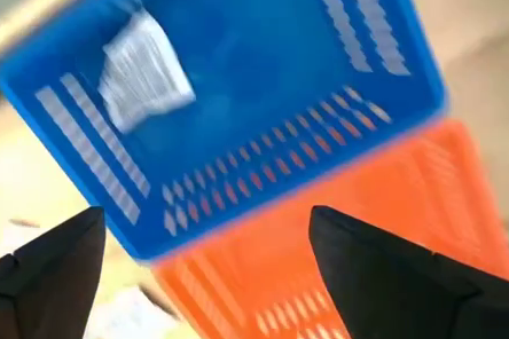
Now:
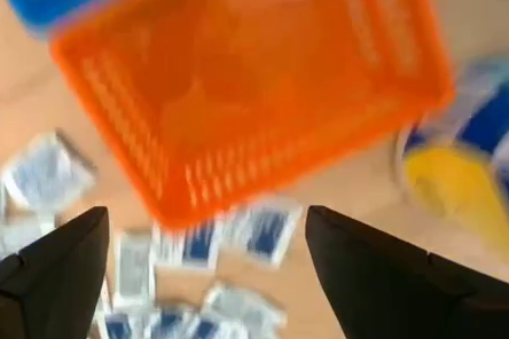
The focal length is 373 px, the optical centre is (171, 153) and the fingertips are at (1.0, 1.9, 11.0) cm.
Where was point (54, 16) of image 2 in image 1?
[156, 254]
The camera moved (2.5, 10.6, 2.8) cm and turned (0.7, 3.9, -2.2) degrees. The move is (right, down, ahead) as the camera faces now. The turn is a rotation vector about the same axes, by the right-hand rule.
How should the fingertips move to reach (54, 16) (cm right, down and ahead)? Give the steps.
Same point in image 1: (156, 254)
Lens distortion: small
Corrected for the turn = (156, 254) rotated by (-0.7, -3.9, 2.2) degrees = (126, 258)
Parallax in y = 258 - 16 = 242 px
Pixels from centre = 258 - 153 = 105 px
Depth = (focal length · move down - pixels from centre · move ahead) / parallax = (373 · 10.6 - 105 · 2.8) / 242 = (3953.8 - 294) / 242 = 3659.8 / 242 = 15.1 cm
Right of the camera = (x - centre x) · depth / focal length = (54 - 171) · 15.1 / 373 = -4.7 cm
Down from the camera = (y - centre y) · depth / focal length = (16 - 153) · 15.1 / 373 = -5.5 cm
Offset = (right, down, depth) - fingertips = (-4.7, -5.5, 15.1) - (1.0, 1.9, 11.0) = (-5.7, -7.4, 4.1) cm
Is that point where the fingertips would close? no
